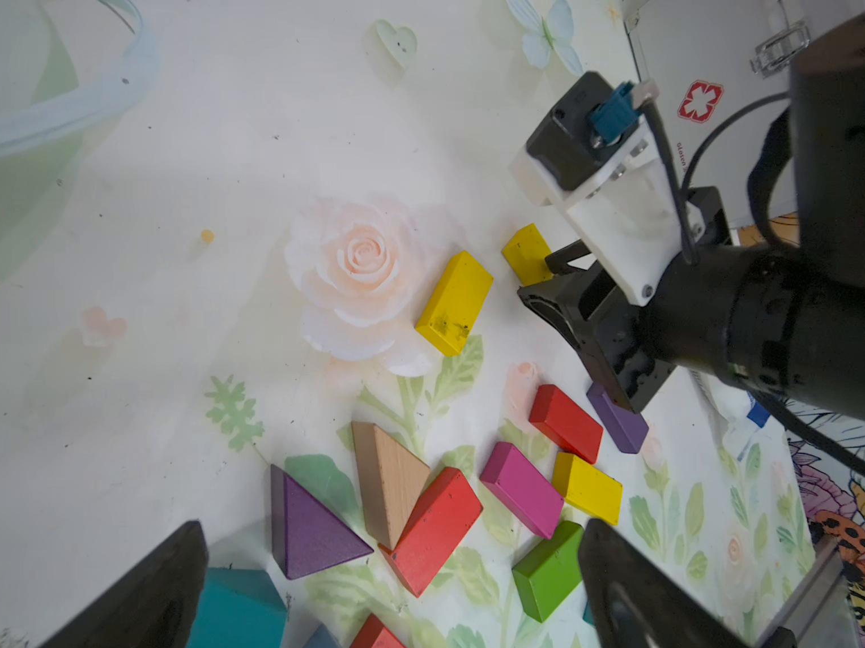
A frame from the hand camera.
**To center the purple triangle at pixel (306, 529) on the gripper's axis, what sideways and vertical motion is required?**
4.0 cm left, 6.0 cm down

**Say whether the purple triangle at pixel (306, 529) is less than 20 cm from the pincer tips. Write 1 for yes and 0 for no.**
1

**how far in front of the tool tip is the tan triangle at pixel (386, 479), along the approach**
7.5 cm

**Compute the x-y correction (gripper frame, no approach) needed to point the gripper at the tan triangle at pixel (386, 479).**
0.6 cm left, 5.9 cm down

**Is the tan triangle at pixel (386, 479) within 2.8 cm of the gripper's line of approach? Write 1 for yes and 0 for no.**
0

